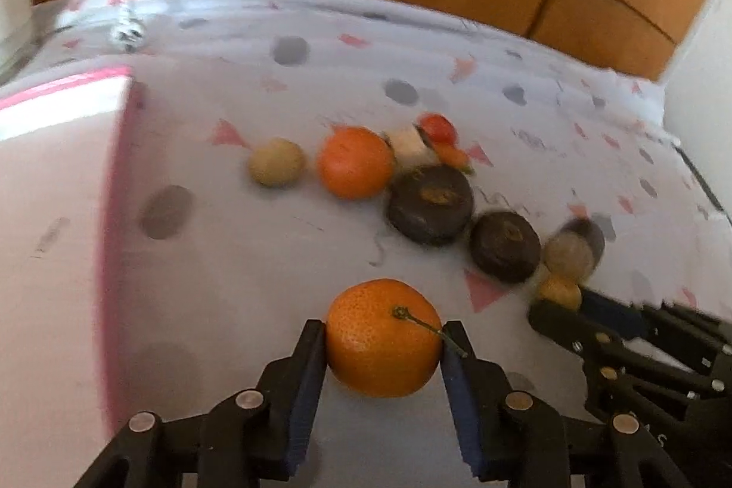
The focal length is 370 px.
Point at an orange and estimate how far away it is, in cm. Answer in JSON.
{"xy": [384, 338], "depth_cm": 10.7}
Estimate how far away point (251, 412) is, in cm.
7.2
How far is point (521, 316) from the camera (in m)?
0.18
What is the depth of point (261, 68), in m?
0.26
